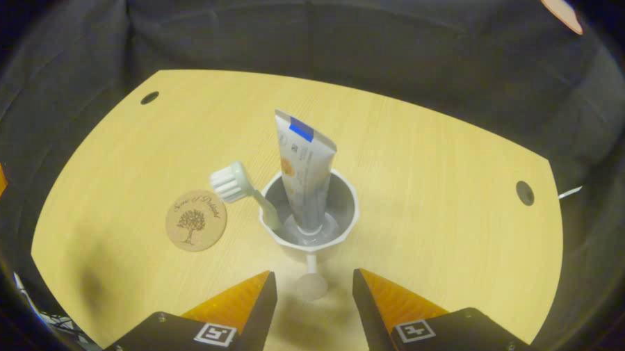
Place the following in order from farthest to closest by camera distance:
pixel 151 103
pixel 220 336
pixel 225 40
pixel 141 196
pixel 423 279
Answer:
pixel 225 40
pixel 151 103
pixel 141 196
pixel 423 279
pixel 220 336

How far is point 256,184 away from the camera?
299mm

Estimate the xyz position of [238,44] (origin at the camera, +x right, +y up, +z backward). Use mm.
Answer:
(-199, 401, -480)

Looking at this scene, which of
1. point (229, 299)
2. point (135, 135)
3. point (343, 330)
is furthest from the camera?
point (135, 135)

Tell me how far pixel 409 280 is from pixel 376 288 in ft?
0.495

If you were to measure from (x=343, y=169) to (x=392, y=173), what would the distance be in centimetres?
7.5

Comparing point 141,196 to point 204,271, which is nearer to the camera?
point 204,271

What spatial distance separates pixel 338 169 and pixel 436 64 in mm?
329

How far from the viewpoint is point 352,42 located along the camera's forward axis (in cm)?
38.5

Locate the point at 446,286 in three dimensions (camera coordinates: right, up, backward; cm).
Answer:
(17.0, -16.0, -21.3)

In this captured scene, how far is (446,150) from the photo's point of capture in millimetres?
345

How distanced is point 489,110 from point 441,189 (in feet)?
0.990

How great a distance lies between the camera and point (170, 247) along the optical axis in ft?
0.790

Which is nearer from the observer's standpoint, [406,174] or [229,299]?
[229,299]

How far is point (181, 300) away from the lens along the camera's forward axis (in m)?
0.202

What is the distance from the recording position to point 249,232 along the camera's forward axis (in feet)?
0.853

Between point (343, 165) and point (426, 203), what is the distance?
136 millimetres

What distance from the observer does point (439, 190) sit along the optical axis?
297 mm

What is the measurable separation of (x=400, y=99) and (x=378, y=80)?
2.92 inches

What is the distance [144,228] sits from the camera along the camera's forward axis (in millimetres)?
252

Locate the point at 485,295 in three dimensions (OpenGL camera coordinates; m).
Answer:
(0.239, -0.186, -0.194)

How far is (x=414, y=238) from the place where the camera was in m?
0.255

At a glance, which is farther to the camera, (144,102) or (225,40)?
(225,40)
